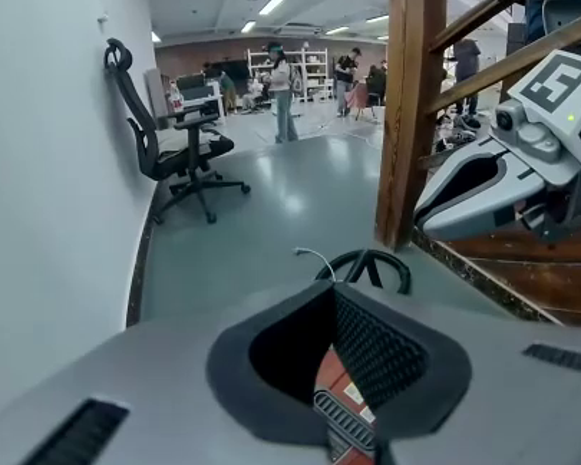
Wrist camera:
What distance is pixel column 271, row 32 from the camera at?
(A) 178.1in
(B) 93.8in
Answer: A
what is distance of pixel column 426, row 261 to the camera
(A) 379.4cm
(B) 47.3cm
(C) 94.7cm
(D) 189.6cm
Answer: C
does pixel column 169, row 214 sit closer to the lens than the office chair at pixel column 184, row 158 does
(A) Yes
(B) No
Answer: B
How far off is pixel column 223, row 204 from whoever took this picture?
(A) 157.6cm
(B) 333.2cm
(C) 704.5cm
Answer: A
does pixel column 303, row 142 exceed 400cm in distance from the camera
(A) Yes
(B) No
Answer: B
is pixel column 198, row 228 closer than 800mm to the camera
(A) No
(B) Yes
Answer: A
